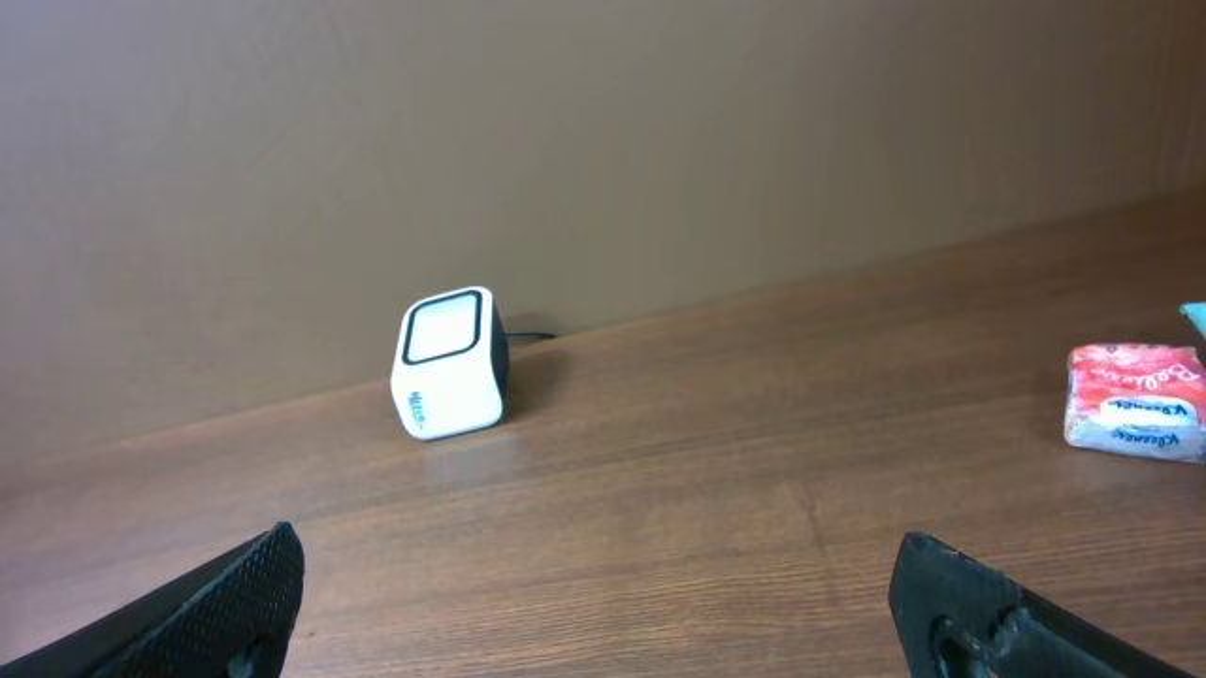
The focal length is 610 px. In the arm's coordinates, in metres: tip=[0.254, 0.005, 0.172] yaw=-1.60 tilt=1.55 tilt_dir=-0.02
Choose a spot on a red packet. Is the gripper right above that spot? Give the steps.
Red packet: pixel (1137, 400)
Where the gripper would land: below the image
Gap right in the image ≈ 0.251 m
Gap up in the image ≈ 0.207 m
Image right, in the arm's axes = (cos(yaw), sin(yaw)) = (cos(-1.60), sin(-1.60)) = (-0.029, -1.000)
Image up, in the arm's axes = (-sin(yaw), cos(yaw)) = (1.000, -0.029)
Move = gap right × image right + gap up × image up = 0.251 × (-0.029, -1.000) + 0.207 × (1.000, -0.029) = (0.200, -0.257) m
New position = tip + move = (0.254, 0.005) + (0.200, -0.257) = (0.454, -0.252) m
Distance to move = √(0.200² + (-0.257)²) = 0.326 m
Lined up (within 0.02 m)? 0.326 ≥ 0.02, so no
